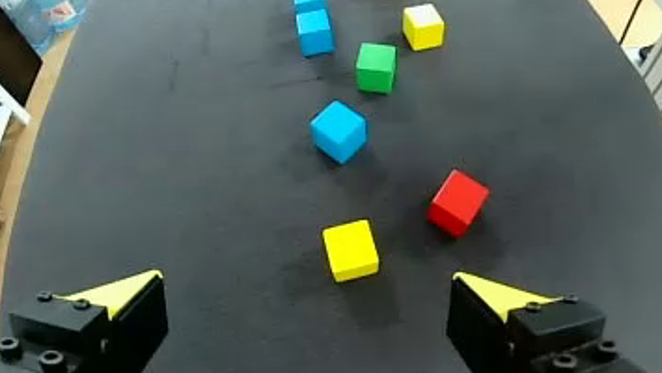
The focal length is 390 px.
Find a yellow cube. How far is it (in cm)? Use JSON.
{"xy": [347, 248], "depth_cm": 24.3}
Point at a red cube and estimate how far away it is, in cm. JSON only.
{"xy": [455, 204], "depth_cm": 24.6}
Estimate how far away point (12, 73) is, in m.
1.49
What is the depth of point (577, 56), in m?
0.33
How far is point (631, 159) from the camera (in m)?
0.26
